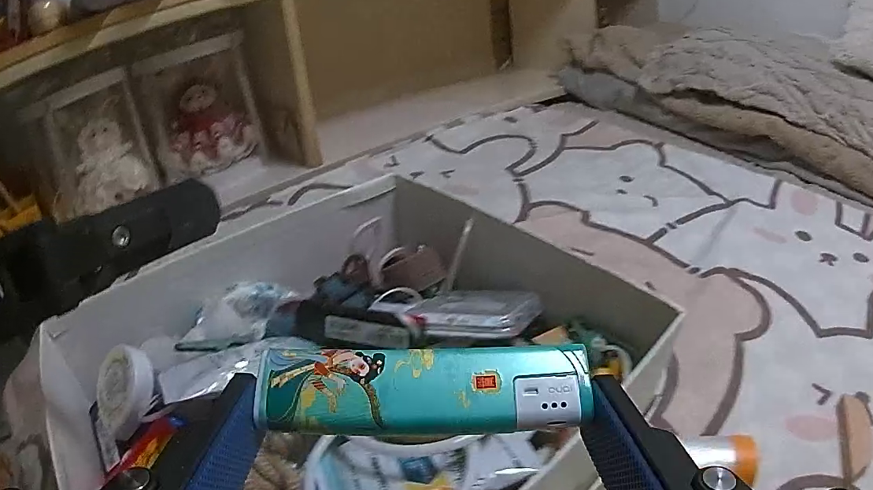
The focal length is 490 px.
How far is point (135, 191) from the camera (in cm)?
57.6
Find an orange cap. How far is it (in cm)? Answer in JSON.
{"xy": [748, 458], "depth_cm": 22.5}
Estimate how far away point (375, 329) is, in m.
0.271
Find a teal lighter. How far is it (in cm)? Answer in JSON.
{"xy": [422, 387], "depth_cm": 10.7}
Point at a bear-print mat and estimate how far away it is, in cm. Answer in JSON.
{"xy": [816, 310], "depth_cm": 36.8}
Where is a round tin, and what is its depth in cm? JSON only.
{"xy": [126, 378], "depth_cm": 24.1}
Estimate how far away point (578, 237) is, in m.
0.526
